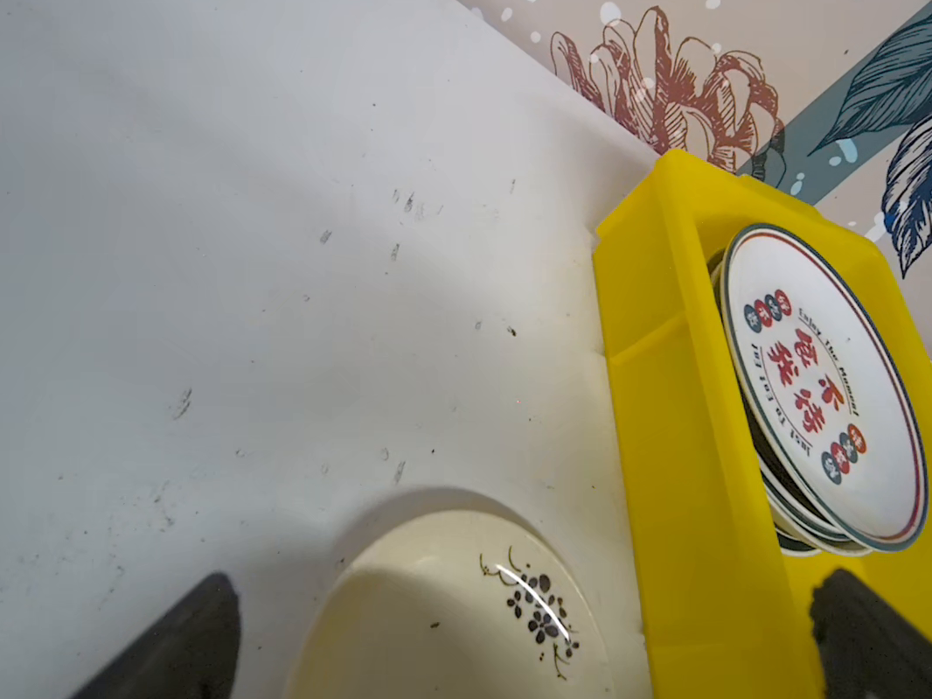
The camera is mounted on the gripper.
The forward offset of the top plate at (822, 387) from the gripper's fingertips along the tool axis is 25.3 cm.
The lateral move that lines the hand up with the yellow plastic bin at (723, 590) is 9.3 cm right.
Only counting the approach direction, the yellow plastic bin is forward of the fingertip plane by 11.5 cm.
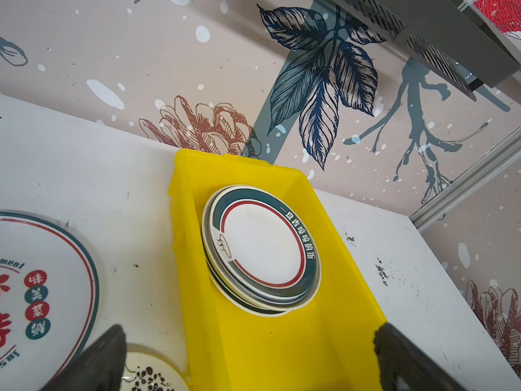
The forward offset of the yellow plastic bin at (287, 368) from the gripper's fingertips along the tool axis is 13.4 cm.
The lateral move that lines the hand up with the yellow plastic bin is 5.1 cm right.
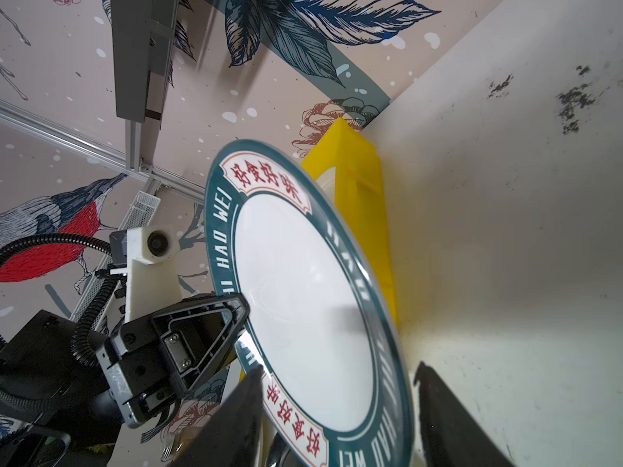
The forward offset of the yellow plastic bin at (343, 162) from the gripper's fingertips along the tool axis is 30.2 cm.
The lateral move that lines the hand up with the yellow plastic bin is 0.7 cm right.
